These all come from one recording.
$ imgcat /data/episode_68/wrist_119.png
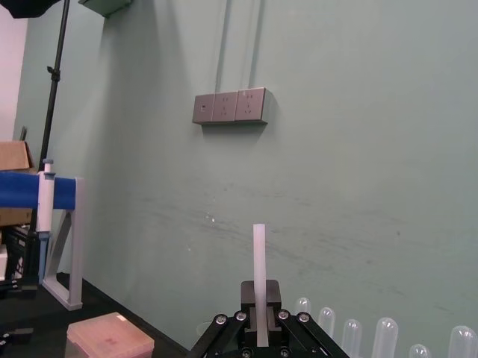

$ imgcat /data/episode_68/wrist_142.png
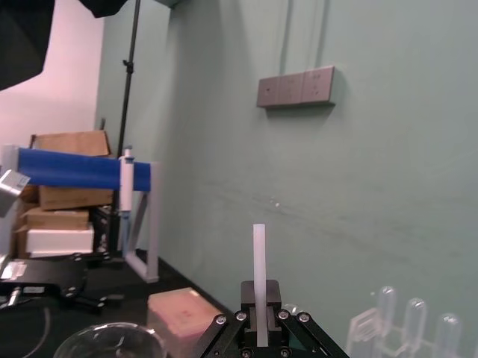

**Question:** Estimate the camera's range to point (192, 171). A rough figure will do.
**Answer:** 125 centimeters

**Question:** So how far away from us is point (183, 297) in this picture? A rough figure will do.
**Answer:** 52 centimeters

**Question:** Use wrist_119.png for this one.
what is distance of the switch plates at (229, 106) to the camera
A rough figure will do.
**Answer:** 84 centimeters

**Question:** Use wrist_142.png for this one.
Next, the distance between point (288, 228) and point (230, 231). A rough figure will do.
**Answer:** 27 centimeters

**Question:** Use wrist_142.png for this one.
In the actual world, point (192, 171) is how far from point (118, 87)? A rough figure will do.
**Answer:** 123 centimeters

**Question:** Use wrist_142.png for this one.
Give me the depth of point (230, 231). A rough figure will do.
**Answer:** 104 centimeters

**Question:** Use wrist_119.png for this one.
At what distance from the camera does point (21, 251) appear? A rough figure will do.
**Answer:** 148 centimeters

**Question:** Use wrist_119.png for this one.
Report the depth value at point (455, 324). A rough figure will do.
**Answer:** 51 centimeters

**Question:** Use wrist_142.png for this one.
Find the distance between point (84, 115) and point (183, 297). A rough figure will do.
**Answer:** 237 centimeters

